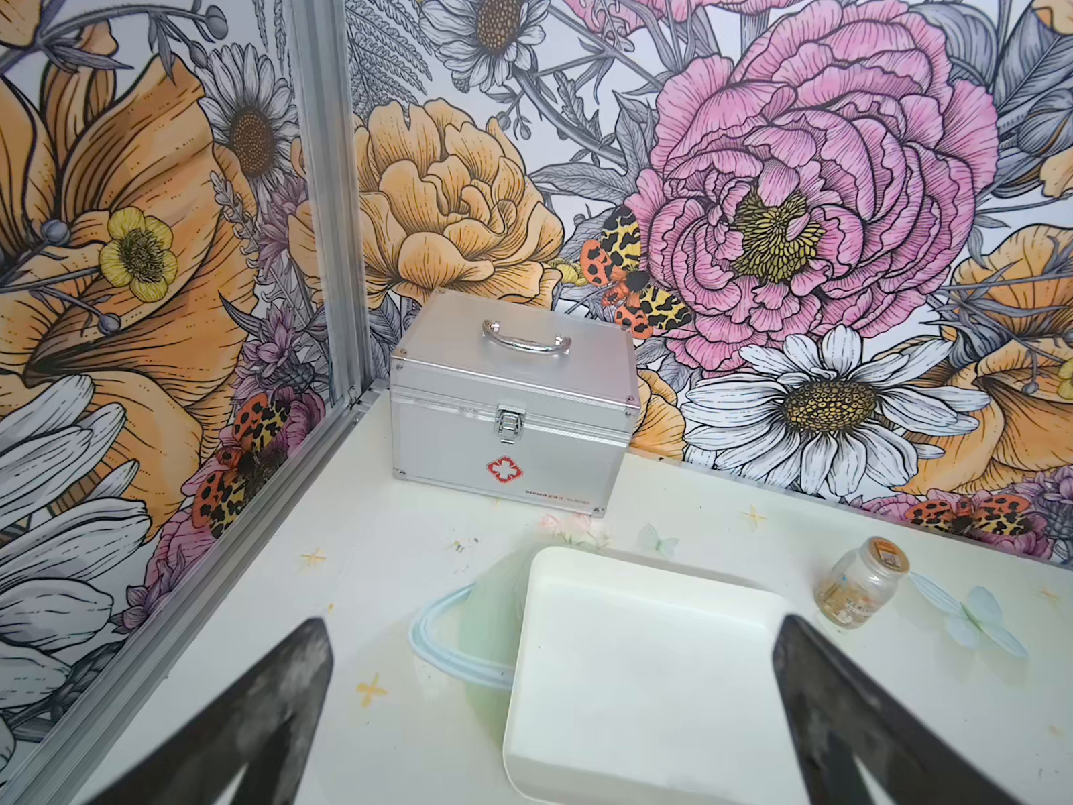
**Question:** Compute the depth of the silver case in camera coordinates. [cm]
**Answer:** 44.8cm

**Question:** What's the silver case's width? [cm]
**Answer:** 24.8cm

